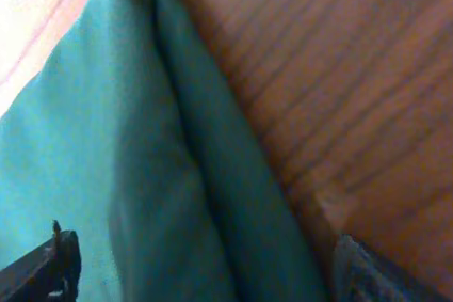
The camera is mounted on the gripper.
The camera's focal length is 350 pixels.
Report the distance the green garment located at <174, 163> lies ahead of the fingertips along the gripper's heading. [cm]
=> The fingertips would come level with the green garment located at <174, 163> after a forward move of 1.5 cm.
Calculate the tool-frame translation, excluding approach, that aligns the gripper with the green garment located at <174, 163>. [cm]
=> To line the gripper up with the green garment located at <174, 163> in its own frame, it should move 1.0 cm to the left and 2.2 cm up.
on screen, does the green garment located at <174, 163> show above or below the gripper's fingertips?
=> The green garment located at <174, 163> appears above the gripper's fingertips in the photo.
